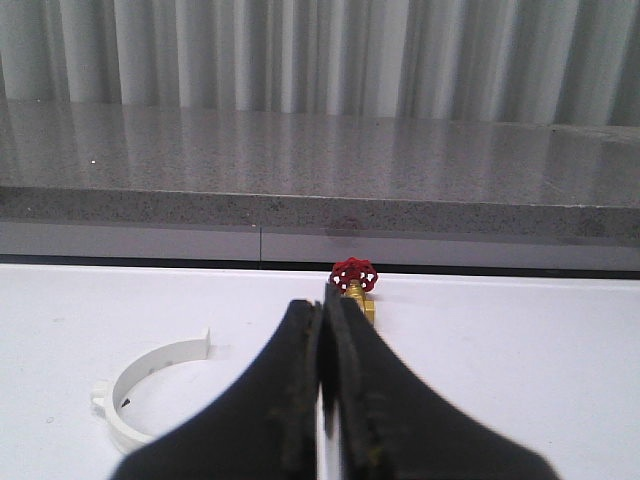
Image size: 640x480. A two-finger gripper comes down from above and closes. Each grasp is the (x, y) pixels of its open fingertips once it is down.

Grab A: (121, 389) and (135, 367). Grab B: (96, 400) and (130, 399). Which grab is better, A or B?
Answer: B

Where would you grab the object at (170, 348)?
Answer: [[110, 376], [146, 381]]

